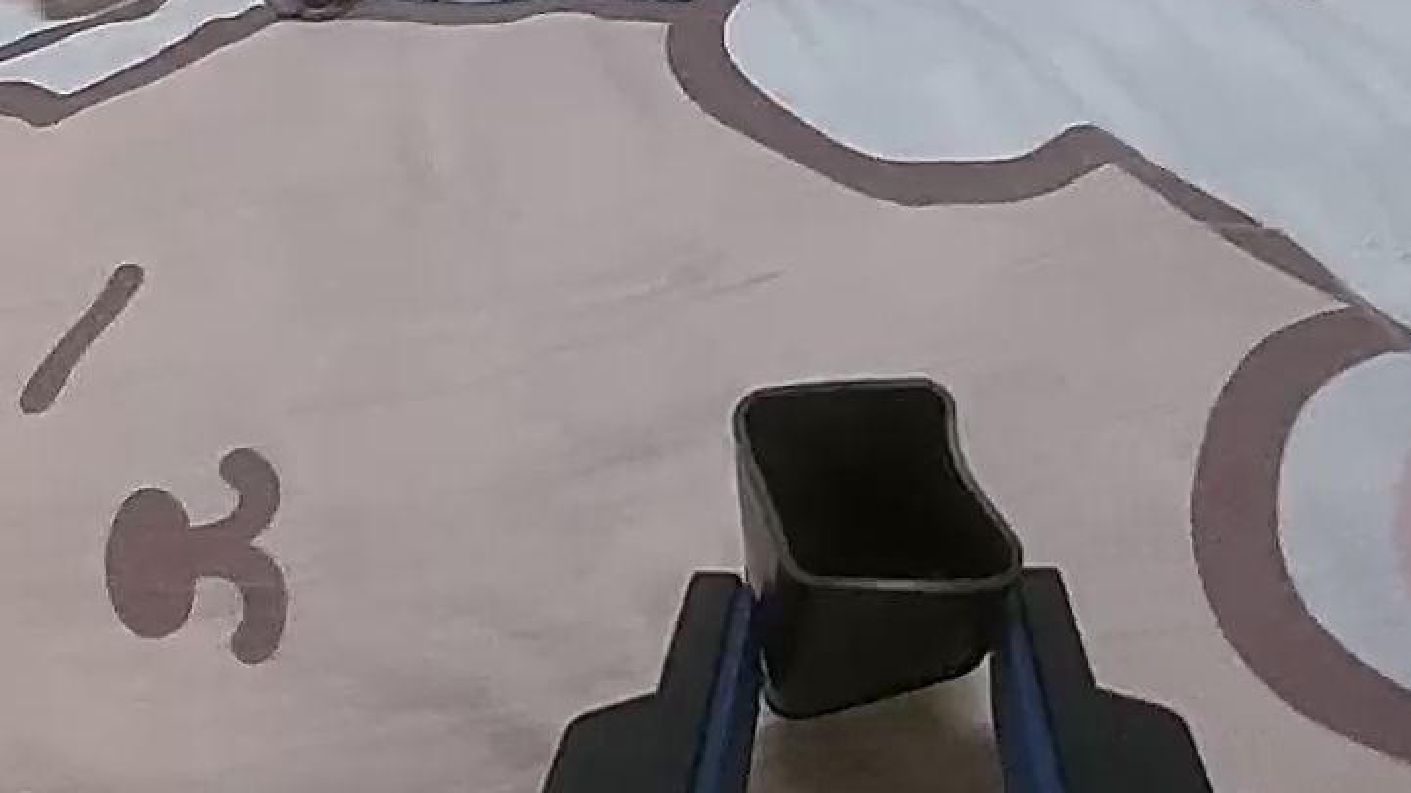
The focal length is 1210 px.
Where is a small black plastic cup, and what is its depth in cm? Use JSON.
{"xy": [817, 449], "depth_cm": 12.2}
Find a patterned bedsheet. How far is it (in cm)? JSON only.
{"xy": [241, 449], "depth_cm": 16.0}
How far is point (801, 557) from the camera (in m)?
0.12
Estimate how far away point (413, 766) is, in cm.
12.8
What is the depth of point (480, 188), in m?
0.20
